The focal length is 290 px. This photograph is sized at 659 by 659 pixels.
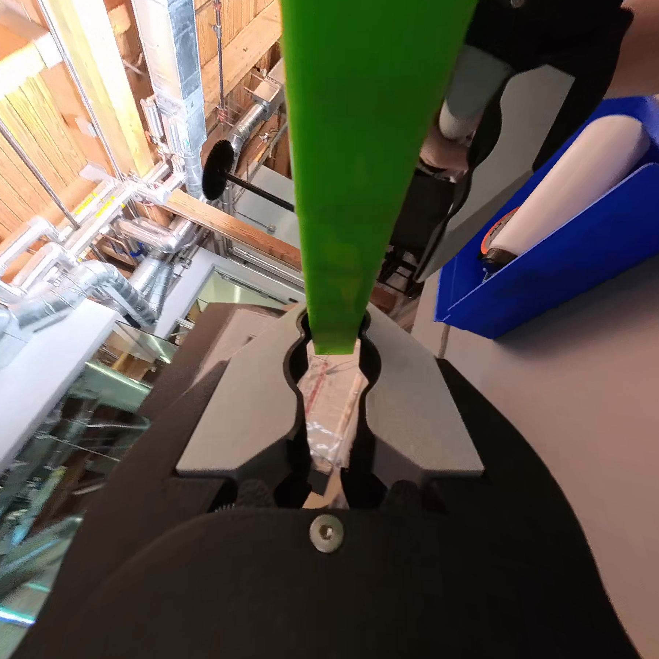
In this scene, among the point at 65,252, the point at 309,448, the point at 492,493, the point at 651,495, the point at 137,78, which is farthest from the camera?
the point at 137,78

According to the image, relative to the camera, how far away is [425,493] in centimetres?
6.3

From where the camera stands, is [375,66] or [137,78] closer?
[375,66]

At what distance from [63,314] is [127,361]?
2482 mm

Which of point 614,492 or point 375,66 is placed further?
point 614,492

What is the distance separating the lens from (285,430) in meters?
0.073

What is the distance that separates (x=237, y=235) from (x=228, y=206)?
1.201m

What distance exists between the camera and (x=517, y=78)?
0.396 feet

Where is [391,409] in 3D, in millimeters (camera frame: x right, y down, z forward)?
(17, 21, 77)

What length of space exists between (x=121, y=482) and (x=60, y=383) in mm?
3070

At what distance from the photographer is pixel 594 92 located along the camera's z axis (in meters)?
0.119

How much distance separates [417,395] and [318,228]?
0.170 feet

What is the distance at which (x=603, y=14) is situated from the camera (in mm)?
114

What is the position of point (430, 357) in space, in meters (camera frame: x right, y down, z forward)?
(0.033, 0.009, 0.094)

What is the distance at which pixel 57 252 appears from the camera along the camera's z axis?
7.525 ft

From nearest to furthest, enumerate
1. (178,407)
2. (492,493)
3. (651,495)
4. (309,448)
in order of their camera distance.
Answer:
1. (492,493)
2. (178,407)
3. (651,495)
4. (309,448)

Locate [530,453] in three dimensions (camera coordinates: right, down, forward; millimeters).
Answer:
(46, 28, 65)

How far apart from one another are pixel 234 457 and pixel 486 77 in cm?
19.7

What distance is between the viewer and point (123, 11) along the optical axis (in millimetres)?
2197

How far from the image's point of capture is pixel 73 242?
8.053 feet

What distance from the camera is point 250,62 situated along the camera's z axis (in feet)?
13.783

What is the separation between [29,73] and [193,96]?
42.44 inches

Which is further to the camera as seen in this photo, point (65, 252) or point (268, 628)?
point (65, 252)
